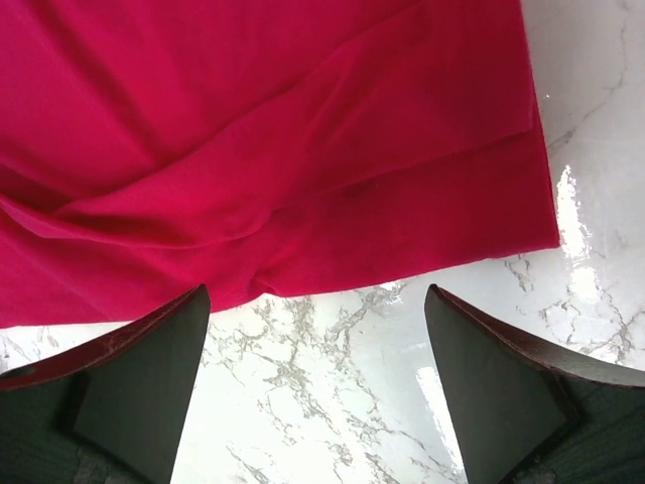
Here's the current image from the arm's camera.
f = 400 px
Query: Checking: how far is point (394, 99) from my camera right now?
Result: 0.146 meters
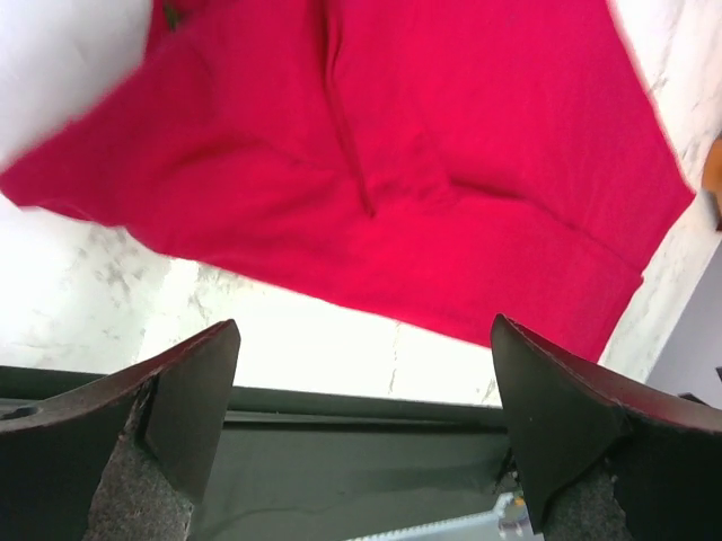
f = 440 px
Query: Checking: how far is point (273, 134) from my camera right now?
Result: 0.236 meters
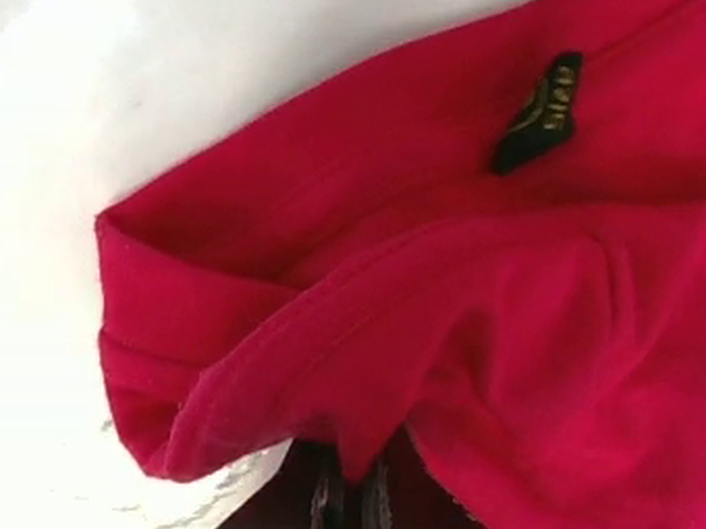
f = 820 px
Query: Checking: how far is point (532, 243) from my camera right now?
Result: 0.146 meters
